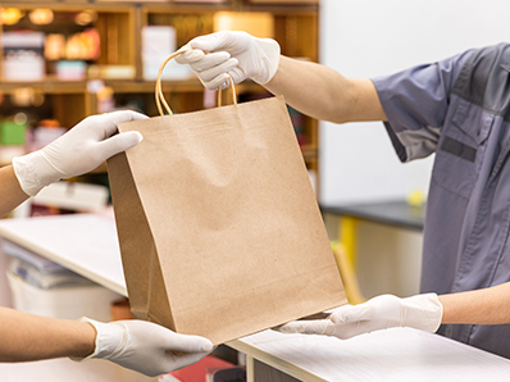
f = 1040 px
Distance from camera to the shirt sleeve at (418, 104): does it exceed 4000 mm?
No.

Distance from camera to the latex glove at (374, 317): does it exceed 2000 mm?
No.

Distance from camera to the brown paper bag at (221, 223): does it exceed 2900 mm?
No.

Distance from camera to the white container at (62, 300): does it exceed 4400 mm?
No.

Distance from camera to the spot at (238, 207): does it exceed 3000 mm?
No.

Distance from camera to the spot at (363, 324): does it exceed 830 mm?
Yes.

